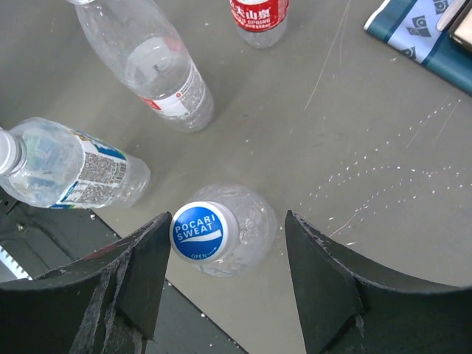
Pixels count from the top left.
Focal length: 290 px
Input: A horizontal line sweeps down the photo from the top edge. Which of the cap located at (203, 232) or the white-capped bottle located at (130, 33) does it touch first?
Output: the white-capped bottle
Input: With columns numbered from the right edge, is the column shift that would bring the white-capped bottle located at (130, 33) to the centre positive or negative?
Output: negative
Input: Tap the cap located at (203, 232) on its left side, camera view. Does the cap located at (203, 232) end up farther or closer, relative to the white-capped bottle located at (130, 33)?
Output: farther
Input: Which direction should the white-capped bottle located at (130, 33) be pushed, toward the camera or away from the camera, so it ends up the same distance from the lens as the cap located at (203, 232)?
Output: toward the camera
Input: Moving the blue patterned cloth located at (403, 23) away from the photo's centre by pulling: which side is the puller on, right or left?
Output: right
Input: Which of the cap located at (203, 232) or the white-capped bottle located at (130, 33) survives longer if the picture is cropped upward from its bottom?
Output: the white-capped bottle
